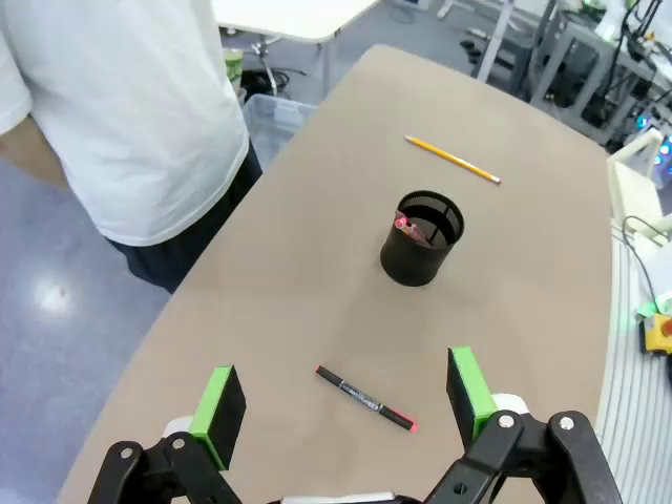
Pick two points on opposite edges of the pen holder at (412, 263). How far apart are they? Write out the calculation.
Physical span ≈ 12.5 cm
Opposite edges: (391, 278), (444, 197)
Span in pixels = sqrt((444 - 391)^2 + (278 - 197)^2) = 97 px
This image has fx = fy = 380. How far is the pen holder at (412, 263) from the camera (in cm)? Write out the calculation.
Depth = focal length * physical span / span in pixels = 380 * 12.5 / 97 = 49.0 cm
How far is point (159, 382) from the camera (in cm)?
40.7
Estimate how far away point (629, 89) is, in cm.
171.8
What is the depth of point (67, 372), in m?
1.236
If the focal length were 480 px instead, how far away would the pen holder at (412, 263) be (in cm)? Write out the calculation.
Depth = focal length * physical span / span in pixels = 480 * 12.5 / 97 = 61.9 cm
